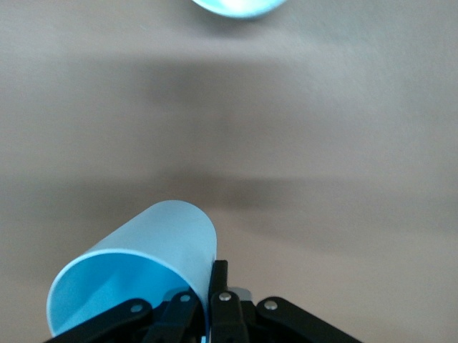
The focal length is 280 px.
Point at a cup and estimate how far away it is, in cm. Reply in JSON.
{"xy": [161, 253], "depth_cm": 12.3}
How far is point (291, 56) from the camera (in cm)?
20.9
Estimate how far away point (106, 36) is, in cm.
21.7
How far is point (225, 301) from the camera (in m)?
0.113
